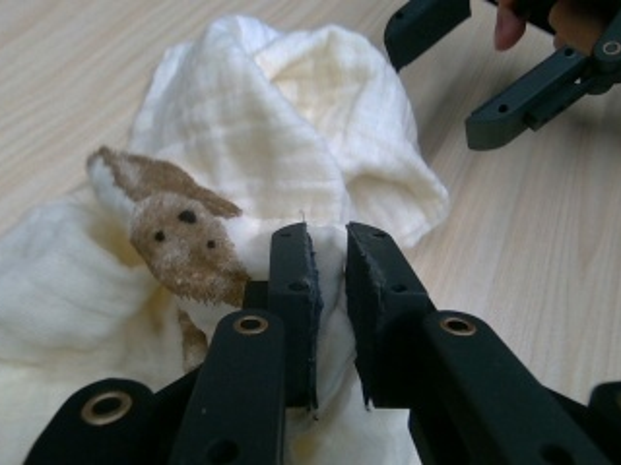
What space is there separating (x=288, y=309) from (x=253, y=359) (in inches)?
0.63

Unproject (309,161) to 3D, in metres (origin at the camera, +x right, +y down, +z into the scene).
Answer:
(0.000, -0.019, 0.110)

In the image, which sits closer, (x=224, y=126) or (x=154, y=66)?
(x=224, y=126)

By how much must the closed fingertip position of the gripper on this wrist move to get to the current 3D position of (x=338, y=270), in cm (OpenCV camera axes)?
(0.3, 0.2, -0.8)

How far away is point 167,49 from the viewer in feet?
0.677

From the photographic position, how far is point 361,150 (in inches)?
5.17

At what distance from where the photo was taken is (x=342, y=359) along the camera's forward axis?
0.317ft

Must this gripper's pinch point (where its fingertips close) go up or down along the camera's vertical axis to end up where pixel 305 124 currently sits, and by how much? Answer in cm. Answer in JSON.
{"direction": "up", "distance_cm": 3.6}

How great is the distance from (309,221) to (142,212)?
4.2cm

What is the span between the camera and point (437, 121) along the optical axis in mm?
230

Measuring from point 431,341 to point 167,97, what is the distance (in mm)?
132

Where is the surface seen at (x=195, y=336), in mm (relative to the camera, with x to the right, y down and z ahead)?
(-30, 27, 109)

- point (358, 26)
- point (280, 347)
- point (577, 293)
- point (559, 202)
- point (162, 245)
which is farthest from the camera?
point (358, 26)

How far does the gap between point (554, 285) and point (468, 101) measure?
115mm

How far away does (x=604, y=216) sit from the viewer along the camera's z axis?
8.82 inches

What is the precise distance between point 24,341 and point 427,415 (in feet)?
0.295

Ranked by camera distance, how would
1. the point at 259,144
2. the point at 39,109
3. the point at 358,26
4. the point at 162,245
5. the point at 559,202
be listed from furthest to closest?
the point at 358,26, the point at 559,202, the point at 39,109, the point at 259,144, the point at 162,245

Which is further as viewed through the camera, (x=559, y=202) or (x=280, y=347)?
(x=559, y=202)

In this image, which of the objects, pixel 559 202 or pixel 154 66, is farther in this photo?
pixel 559 202

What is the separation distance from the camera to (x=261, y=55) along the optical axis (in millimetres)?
136

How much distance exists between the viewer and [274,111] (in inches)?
4.39

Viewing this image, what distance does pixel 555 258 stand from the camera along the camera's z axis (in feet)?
0.655

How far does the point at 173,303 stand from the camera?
0.391 ft

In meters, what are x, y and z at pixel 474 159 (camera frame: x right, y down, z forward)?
(0.084, -0.038, 0.221)

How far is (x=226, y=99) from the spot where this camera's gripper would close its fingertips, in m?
0.053

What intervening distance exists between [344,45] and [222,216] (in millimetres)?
78

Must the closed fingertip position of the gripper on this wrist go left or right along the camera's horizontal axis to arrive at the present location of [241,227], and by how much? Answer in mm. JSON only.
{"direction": "left", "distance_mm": 21}
